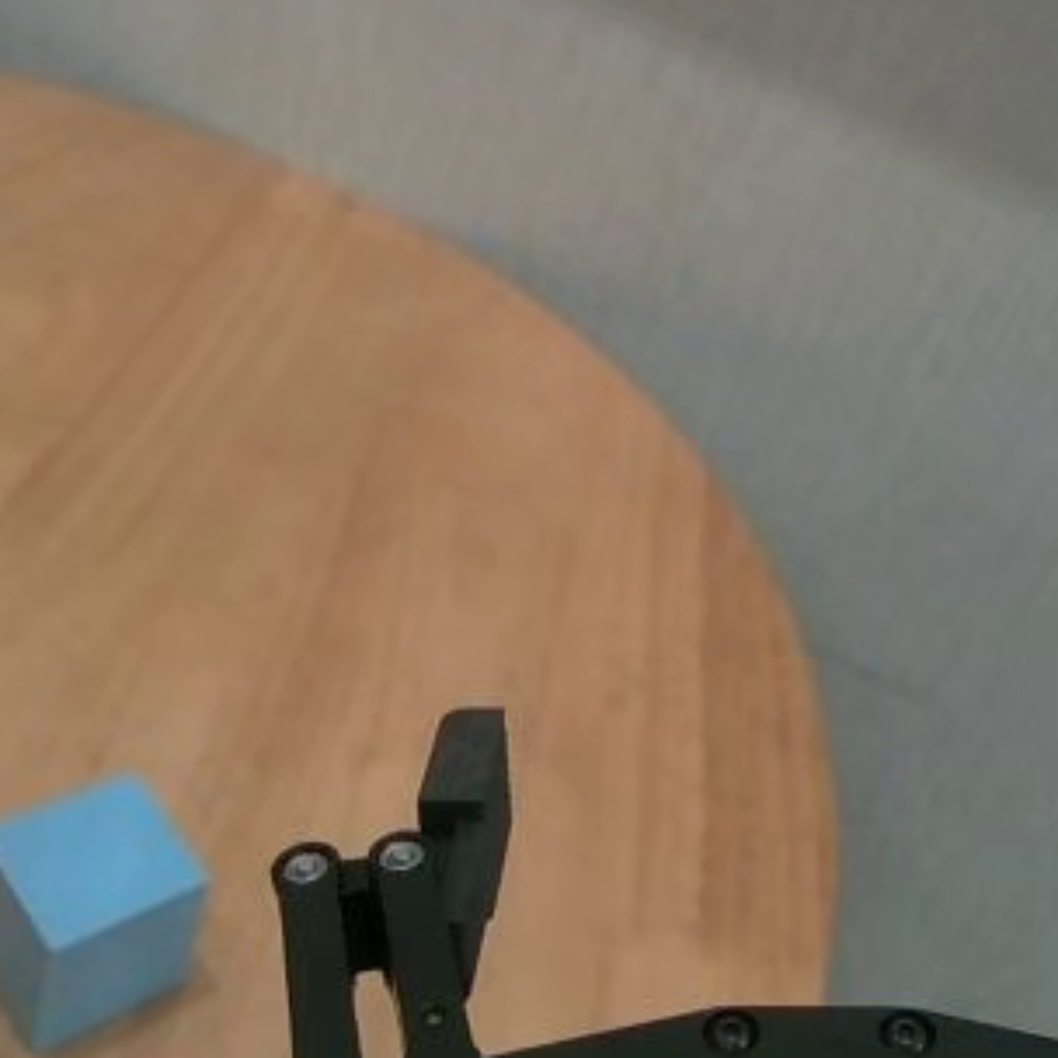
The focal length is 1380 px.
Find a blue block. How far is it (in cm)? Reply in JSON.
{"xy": [85, 917], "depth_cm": 23.7}
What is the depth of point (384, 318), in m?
0.511
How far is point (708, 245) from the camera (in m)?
0.560
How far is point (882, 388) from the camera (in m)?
0.564
